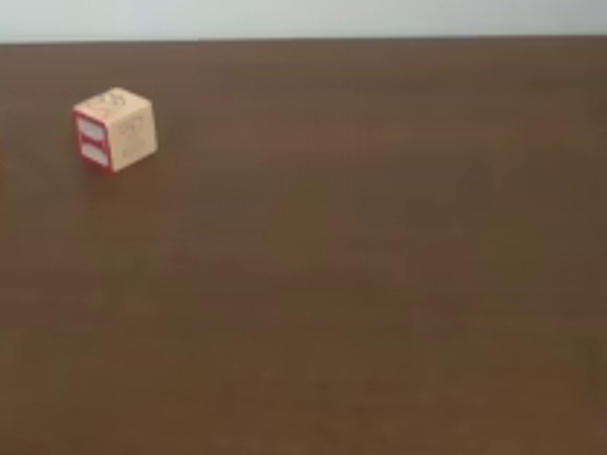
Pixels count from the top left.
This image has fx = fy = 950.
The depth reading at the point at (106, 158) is 19.1 inches.
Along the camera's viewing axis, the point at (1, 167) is 19.4 inches out.
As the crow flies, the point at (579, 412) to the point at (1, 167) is 12.2 inches.
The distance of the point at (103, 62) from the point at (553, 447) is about 15.3 inches.
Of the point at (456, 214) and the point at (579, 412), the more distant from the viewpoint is the point at (456, 214).
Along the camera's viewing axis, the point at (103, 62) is 23.8 inches out.
